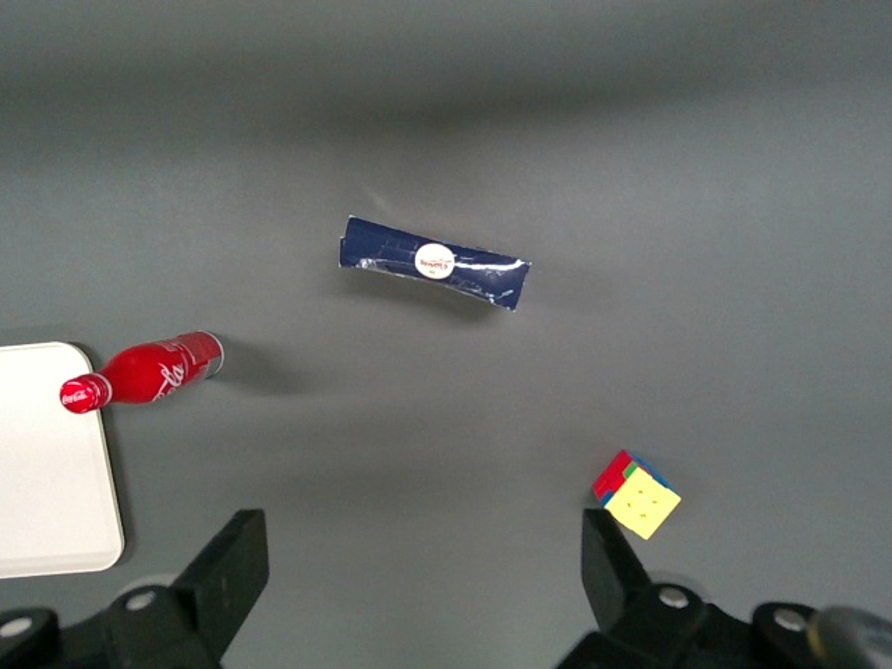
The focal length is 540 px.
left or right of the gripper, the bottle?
Left.

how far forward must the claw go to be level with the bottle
12.1 inches.

